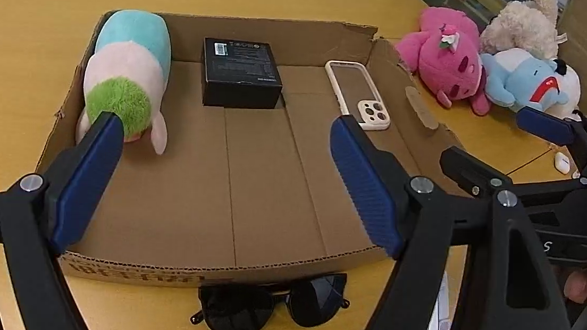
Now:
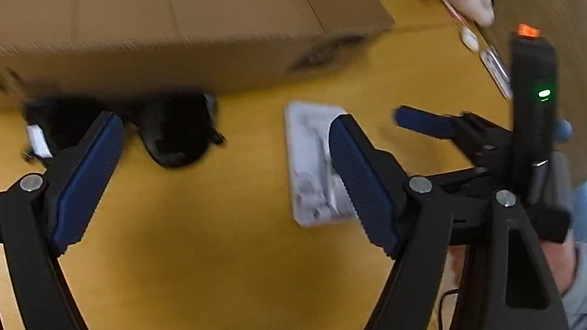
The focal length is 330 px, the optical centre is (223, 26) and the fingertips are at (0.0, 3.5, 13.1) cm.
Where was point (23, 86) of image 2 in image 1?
[202, 280]
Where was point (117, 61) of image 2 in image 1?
[283, 269]
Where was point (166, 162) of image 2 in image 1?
[303, 322]
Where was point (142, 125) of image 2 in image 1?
[288, 298]
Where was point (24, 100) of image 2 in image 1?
[199, 285]
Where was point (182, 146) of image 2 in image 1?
[317, 310]
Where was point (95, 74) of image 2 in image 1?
[262, 275]
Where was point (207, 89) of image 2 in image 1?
[338, 270]
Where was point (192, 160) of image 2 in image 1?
[324, 320]
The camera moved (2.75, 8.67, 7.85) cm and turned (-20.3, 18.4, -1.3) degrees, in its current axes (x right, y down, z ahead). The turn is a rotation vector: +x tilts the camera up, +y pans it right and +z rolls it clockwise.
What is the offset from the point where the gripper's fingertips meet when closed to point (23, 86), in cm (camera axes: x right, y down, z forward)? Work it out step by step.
Same point in image 1: (202, 280)
Lens distortion: too large to triangulate
Depth by eye ≈ 17.5 cm
Right of the camera ≈ -12.4 cm
Down from the camera ≈ 3.7 cm
From the fingertips = (right, down, depth) - fingertips = (-12.4, 3.7, 17.5) - (0.0, 3.5, 13.1) = (-12.4, 0.2, 4.4) cm
Is that point where the fingertips would close? no
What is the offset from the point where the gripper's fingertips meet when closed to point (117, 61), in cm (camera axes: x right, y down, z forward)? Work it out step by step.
Same point in image 1: (283, 269)
Lens distortion: too large to triangulate
Depth by eye ≈ 17.9 cm
Right of the camera ≈ -6.0 cm
Down from the camera ≈ 2.0 cm
From the fingertips = (right, down, depth) - fingertips = (-6.0, 2.0, 17.9) - (0.0, 3.5, 13.1) = (-6.0, -1.5, 4.8) cm
Is that point where the fingertips would close? no
